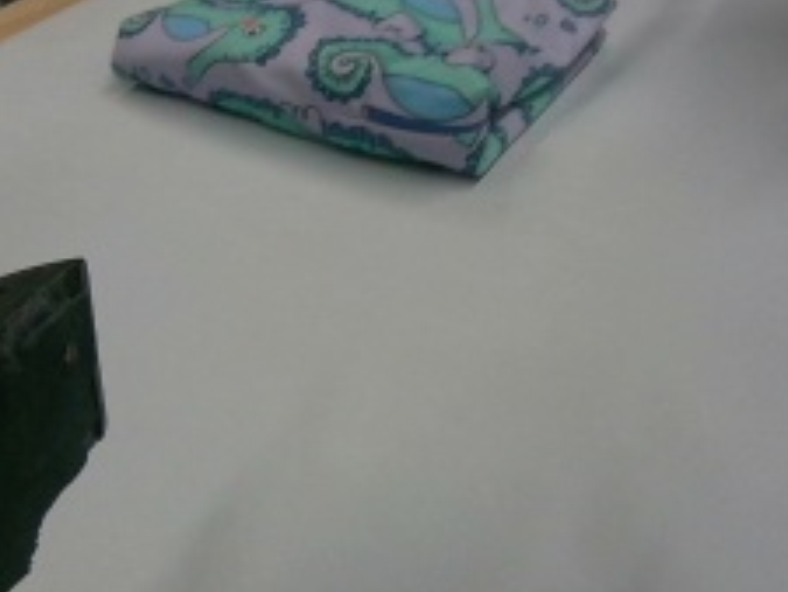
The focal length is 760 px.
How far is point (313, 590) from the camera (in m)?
0.19
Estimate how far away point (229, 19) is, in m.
0.35
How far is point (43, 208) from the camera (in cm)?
32.5
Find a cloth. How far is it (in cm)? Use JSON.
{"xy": [362, 47], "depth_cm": 32.2}
